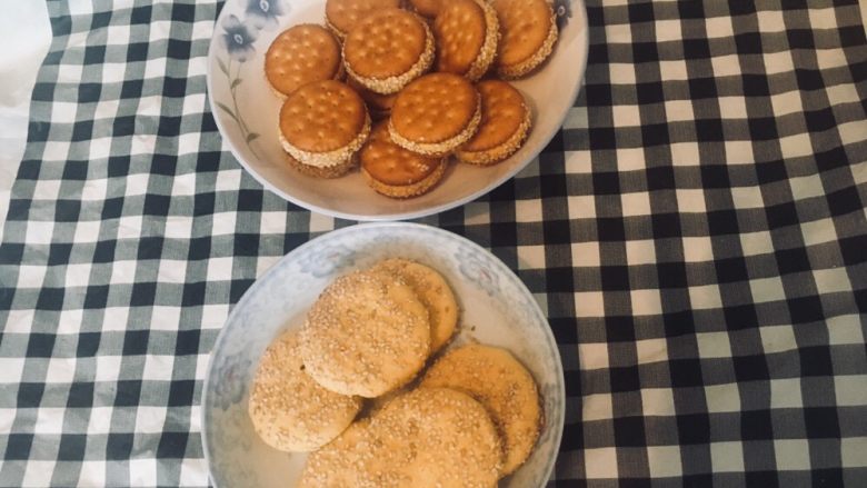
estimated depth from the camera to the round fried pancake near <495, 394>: 54.5 cm.
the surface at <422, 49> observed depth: 58.5 cm.
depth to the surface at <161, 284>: 62.8 cm.
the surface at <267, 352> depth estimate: 57.1 cm.
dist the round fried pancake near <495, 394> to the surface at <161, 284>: 23.1 cm.
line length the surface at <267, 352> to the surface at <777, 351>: 29.9 cm.
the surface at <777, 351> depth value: 57.7 cm.
